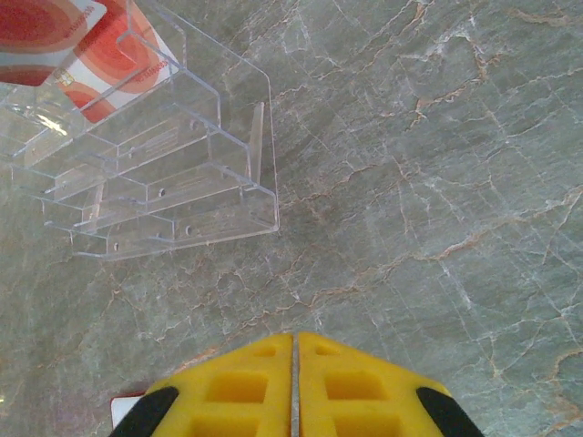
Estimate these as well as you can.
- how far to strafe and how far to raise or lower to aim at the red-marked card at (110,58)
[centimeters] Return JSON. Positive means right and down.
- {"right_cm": -9.6, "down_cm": -6.6}
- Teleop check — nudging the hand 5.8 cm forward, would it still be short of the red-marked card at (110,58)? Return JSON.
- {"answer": true}
